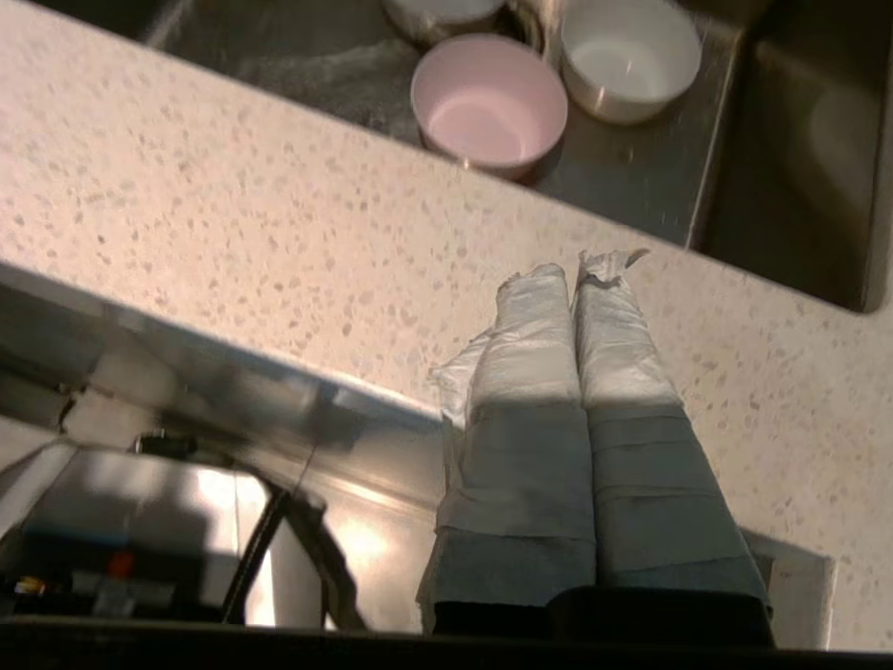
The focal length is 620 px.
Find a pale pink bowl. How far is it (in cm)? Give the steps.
Pixel: (490, 103)
Opposite edges: (417, 66), (559, 138)
Apparent size = sqrt((559 - 417)^2 + (138 - 66)^2) = 159 px
Physical size: about 12.6 cm
Distance from the camera = focal length * physical size / apparent size = 620 * 12.6 / 159 = 49.1 cm
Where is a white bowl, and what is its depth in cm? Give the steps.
Pixel: (630, 40)
Opposite edges: (562, 53), (700, 53)
Apparent size = 700 - 562 = 138 px
Physical size: about 12.1 cm
Distance from the camera = focal length * physical size / apparent size = 620 * 12.1 / 138 = 54.4 cm
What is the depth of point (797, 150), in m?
0.396
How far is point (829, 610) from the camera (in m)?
0.209
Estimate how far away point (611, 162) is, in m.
0.527
